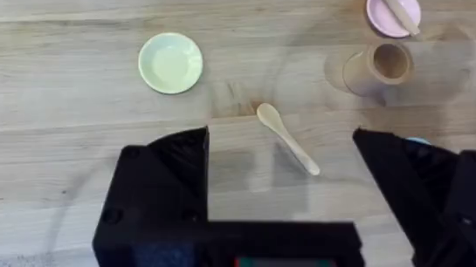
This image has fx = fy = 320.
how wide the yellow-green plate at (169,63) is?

Approx. 8.0cm.

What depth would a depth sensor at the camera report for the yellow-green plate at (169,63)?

Approx. 40.4cm.

